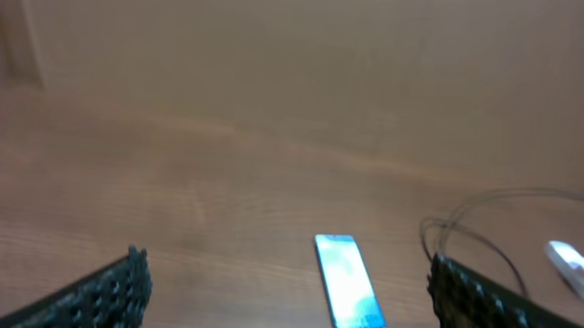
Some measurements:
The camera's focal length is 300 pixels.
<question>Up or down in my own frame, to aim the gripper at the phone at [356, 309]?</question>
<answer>Down</answer>
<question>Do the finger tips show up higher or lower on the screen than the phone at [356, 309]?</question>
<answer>Higher</answer>
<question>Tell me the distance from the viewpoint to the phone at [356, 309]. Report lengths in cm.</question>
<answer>41 cm</answer>
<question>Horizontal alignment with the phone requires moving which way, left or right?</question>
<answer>Right</answer>
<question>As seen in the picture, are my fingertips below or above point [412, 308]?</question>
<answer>Above</answer>
